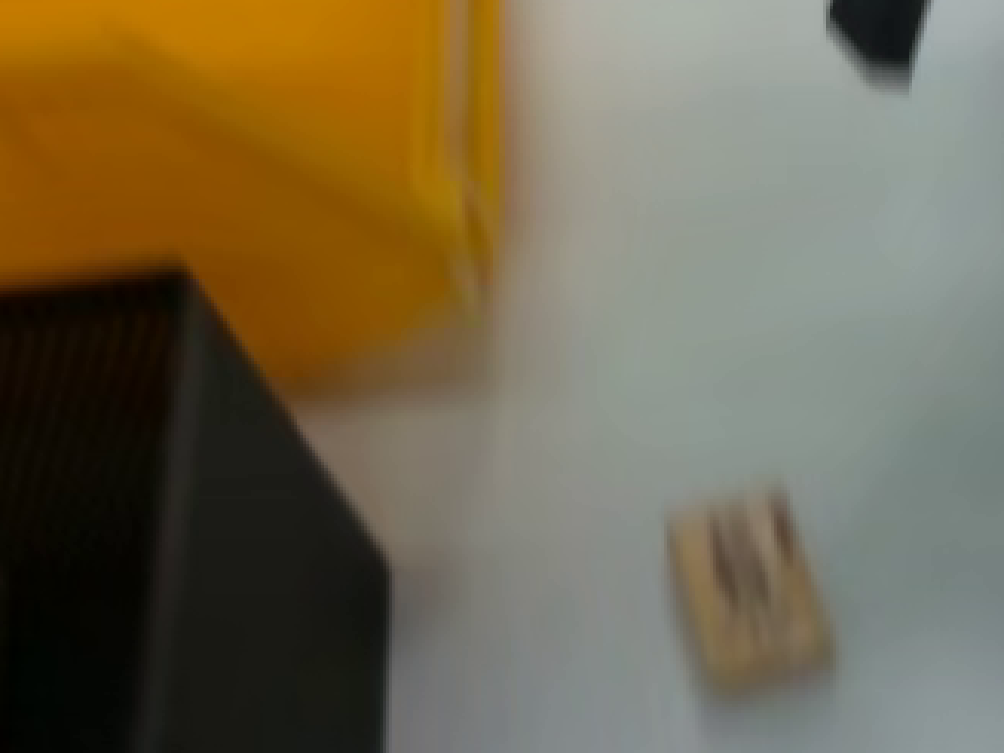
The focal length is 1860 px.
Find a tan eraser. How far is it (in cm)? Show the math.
Pixel: (754, 604)
Edge pixels: (718, 502), (778, 682)
Apparent span = √((778 - 718)² + (682 - 502)²) = 190 px
Real span ≈ 3.2 cm
Distance = focal length · real span / apparent span = 1860 · 3.2 / 190 = 31.3 cm
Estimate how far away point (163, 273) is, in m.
0.246
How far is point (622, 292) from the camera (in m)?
0.356
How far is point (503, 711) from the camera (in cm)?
31.9
